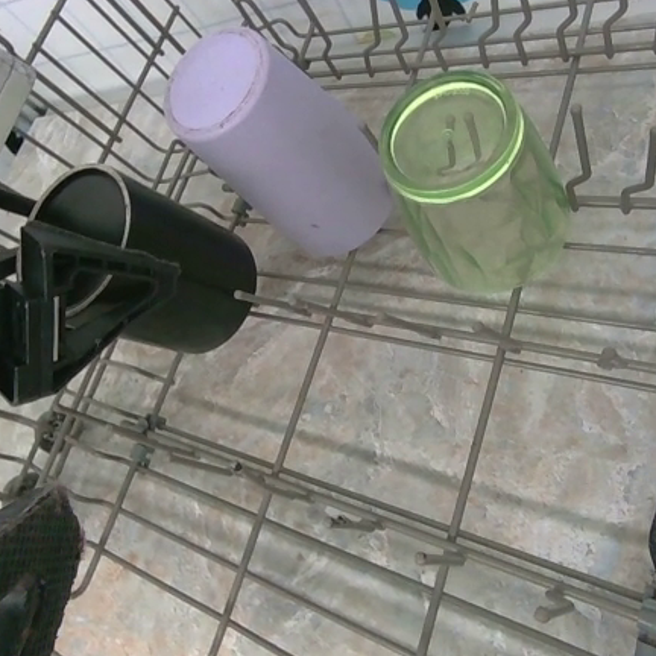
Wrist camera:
4 cm wide hole, the green tumbler seen at column 474, row 178 pass or not
Yes or no?
Answer: no
What's the depth to the green tumbler seen at column 474, row 178? Measure in cm.
Answer: about 24.7 cm
I'd like the distance from the camera to the lavender cup seen at column 277, row 140. Measure in cm.
Answer: about 27.8 cm
